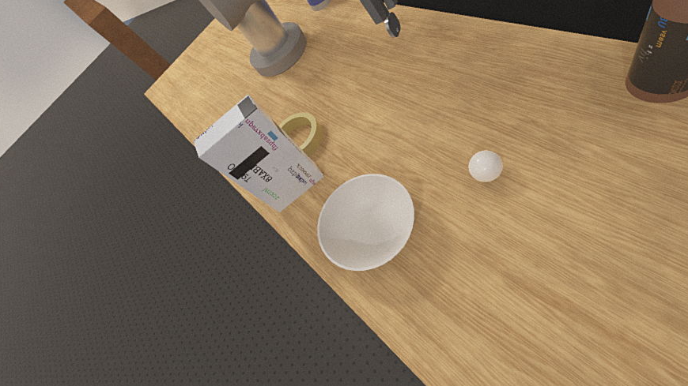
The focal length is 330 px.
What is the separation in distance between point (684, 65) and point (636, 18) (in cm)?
41.4

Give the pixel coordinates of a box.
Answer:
[258,155]

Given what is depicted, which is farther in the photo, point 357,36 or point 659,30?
point 357,36

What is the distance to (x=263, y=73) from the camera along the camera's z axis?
76.0 centimetres

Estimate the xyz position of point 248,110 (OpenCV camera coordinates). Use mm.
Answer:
(-122, -105, 421)

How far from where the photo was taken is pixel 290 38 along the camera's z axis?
73.7 cm

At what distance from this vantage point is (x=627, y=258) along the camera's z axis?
1.090ft

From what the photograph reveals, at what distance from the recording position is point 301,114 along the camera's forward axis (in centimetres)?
61.7

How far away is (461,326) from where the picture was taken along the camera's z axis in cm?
36.9

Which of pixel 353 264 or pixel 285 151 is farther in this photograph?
pixel 285 151

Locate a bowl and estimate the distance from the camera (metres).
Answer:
(365, 222), 0.477 metres

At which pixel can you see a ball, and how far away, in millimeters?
[485,166], 401 millimeters

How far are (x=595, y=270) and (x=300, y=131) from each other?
494 millimetres

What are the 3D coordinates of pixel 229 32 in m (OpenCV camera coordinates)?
(-0.337, -0.471, 0.968)

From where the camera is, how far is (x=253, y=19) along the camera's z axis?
2.199ft

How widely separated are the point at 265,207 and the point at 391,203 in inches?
9.37

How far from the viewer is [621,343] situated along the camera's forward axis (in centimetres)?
30.6

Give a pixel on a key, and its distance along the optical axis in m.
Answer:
(391, 20), 0.330 m

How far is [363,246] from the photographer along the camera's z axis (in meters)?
0.46

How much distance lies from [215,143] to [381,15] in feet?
0.82

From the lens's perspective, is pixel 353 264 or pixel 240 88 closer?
pixel 353 264
